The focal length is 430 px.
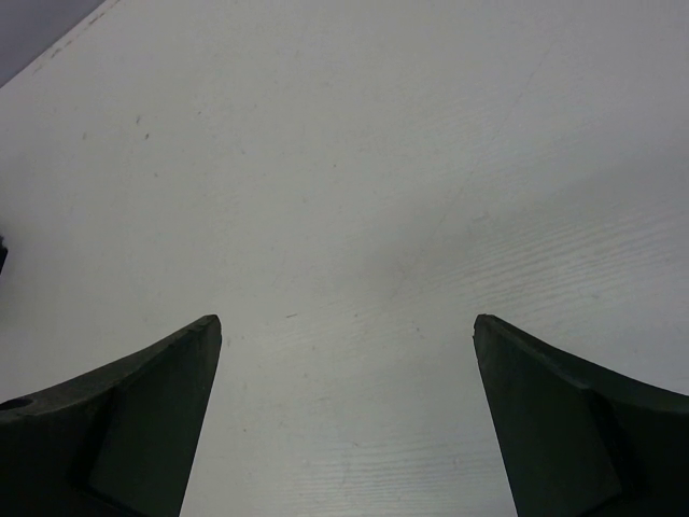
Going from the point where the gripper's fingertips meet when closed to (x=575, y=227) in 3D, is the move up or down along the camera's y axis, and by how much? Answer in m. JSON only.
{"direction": "up", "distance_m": 0.038}

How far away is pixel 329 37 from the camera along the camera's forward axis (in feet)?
1.065

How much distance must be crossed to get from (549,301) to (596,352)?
3.5 centimetres

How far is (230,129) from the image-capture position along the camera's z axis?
360 mm

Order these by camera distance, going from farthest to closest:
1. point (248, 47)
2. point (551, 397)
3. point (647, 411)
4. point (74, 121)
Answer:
point (74, 121) > point (248, 47) > point (551, 397) > point (647, 411)

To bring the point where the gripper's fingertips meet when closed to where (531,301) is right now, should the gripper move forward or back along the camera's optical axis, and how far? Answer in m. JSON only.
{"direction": "forward", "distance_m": 0.086}

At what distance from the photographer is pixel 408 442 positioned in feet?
0.836

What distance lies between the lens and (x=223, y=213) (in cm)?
35.0

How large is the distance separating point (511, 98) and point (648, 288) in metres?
0.132

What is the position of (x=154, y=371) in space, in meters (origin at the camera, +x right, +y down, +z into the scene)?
(-0.047, 0.025, 0.100)

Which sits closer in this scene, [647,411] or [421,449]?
[647,411]

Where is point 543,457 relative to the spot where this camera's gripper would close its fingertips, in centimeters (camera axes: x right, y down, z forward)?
(4.6, 2.7, -5.2)

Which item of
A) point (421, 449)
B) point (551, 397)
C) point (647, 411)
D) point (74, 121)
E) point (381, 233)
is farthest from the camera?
point (74, 121)

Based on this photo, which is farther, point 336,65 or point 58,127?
point 58,127

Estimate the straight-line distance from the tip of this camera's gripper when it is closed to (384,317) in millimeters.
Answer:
127

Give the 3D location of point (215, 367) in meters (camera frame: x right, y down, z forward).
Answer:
(-0.047, 0.035, 0.145)

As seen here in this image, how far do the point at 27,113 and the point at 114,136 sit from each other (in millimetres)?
208

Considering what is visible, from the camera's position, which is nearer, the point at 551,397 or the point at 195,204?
the point at 551,397

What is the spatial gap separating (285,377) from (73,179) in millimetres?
355

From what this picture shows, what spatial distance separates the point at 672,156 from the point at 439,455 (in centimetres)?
20.4

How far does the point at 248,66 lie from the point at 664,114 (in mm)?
304

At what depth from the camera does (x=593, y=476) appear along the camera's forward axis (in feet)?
0.255

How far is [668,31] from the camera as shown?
0.222 metres

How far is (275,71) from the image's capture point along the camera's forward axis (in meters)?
0.346

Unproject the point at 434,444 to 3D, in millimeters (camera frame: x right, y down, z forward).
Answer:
(48, 105, 248)

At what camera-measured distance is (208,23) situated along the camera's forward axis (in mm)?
394

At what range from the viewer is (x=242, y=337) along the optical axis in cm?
32.2
